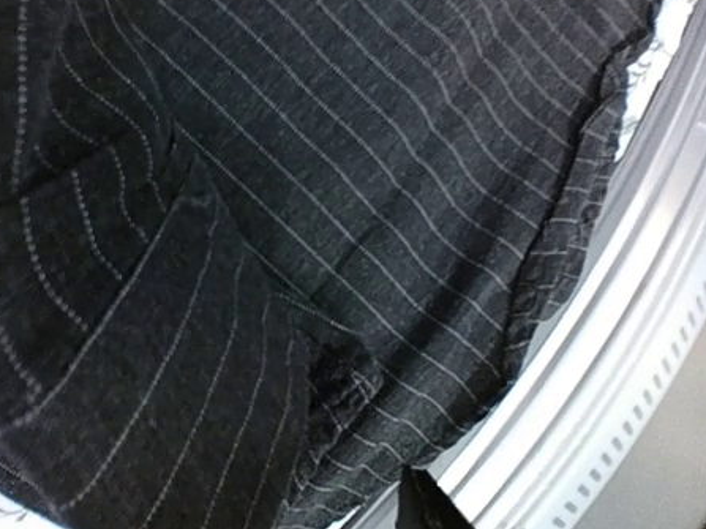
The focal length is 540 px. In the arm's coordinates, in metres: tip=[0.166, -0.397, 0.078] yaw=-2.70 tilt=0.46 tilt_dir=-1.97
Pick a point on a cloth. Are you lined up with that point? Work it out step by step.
Cloth: at (199, 165)
Where the gripper would land: (208, 360)
Error right in the picture ≈ -0.001 m
Error up in the picture ≈ 0.059 m
Picture right, in the arm's axes = (cos(yaw), sin(yaw)) = (cos(-2.70), sin(-2.70)) = (-0.904, -0.427)
Picture up, in the arm's axes = (-sin(yaw), cos(yaw)) = (0.427, -0.904)
Move = error right × picture right + error up × picture up = -0.001 × (-0.904, -0.427) + 0.059 × (0.427, -0.904) = (0.026, -0.053) m
Target = tip + move = (0.166, -0.397) + (0.026, -0.053) = (0.192, -0.450) m
Distance to move = √(0.026² + (-0.053)²) = 0.059 m
Lined up (within 0.02 m)? 0.059 ≥ 0.02, so no
